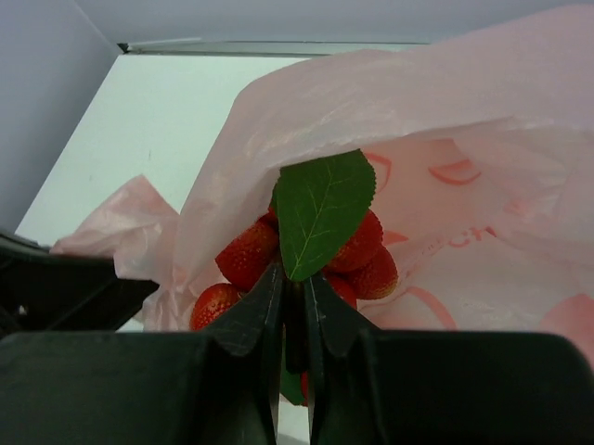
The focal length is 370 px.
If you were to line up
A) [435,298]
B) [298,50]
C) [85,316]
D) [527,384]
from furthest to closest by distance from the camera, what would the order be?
[298,50] > [435,298] > [85,316] > [527,384]

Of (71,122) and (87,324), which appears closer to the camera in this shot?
(87,324)

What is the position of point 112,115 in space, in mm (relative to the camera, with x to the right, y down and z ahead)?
(-298, -174, 597)

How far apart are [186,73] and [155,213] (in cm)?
42.7

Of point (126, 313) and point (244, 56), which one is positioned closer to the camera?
point (126, 313)

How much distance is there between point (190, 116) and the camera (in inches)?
20.85

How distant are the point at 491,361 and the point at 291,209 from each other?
4.15 inches

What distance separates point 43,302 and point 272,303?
155mm

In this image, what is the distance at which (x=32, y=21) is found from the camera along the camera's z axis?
59.9cm

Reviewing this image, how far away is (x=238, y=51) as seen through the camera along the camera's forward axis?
557mm

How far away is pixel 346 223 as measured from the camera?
137mm

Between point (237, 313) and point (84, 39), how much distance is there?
2.593ft

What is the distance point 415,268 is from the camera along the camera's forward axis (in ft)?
1.200

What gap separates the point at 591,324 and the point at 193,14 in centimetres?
63.3

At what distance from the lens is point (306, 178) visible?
144 millimetres

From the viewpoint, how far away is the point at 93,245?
0.701ft

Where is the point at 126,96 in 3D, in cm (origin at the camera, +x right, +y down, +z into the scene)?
(-27.8, -20.7, 60.4)

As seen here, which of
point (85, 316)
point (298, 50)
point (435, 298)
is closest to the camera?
point (85, 316)

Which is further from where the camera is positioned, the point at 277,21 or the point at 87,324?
the point at 277,21

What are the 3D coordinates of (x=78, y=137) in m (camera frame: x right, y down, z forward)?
(-0.360, -0.140, 0.606)

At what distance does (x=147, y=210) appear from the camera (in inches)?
8.77

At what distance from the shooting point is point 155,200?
22.9 cm

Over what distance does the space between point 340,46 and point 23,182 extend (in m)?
0.581
